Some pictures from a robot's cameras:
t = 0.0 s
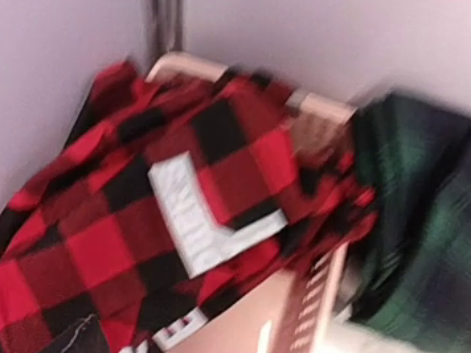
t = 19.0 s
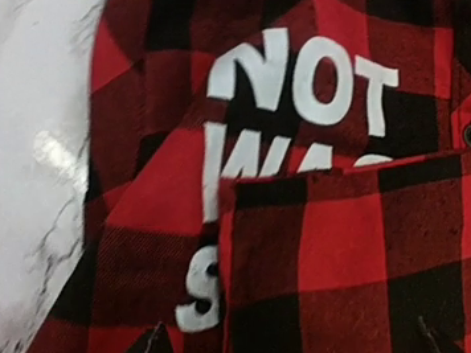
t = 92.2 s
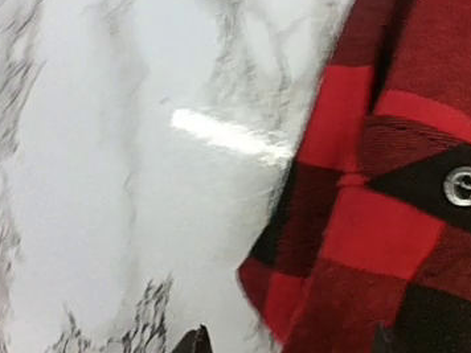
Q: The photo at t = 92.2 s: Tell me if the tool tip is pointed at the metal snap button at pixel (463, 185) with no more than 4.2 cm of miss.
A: No.
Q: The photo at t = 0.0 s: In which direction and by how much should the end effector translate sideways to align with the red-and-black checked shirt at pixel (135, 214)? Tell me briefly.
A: For the red-and-black checked shirt at pixel (135, 214): 10.1 cm to the left.
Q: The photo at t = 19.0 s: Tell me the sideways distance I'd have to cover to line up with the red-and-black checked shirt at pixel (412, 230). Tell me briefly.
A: It comes to 5.4 cm to the right.
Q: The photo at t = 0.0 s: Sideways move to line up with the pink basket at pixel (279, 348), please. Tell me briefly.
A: Maybe 0.8 cm to the left.
